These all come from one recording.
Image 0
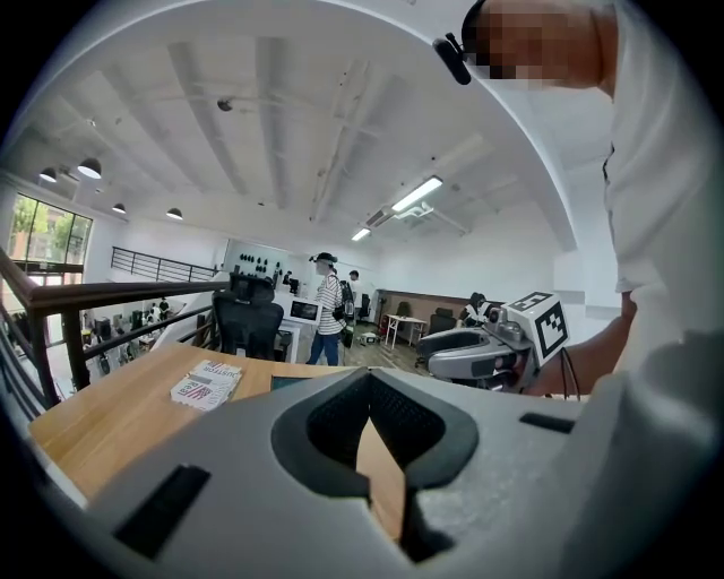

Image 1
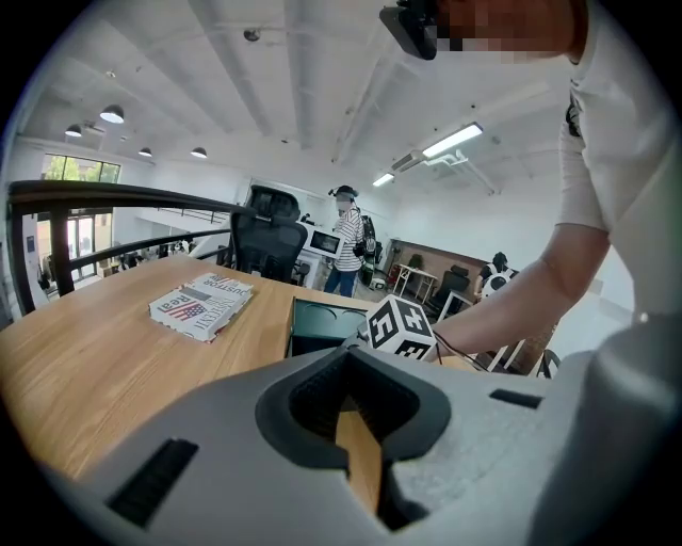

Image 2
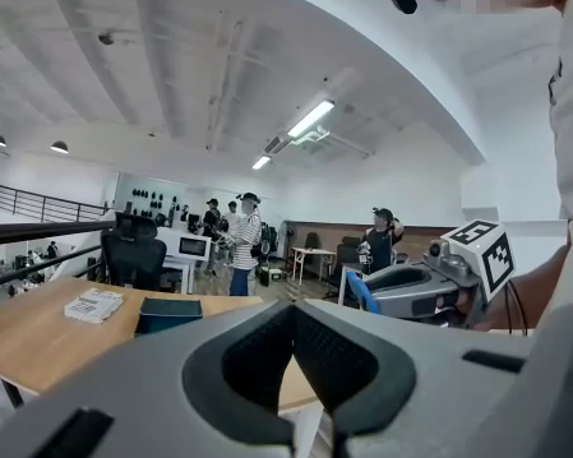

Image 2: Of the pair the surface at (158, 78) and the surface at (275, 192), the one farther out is the surface at (275, 192).
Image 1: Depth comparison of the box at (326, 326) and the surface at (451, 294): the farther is the surface at (451, 294).
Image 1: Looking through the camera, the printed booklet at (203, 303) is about 0.30 meters away.
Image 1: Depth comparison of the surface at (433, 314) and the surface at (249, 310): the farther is the surface at (433, 314).
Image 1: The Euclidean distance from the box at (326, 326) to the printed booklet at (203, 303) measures 0.30 meters.
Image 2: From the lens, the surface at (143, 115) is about 3.94 meters away.
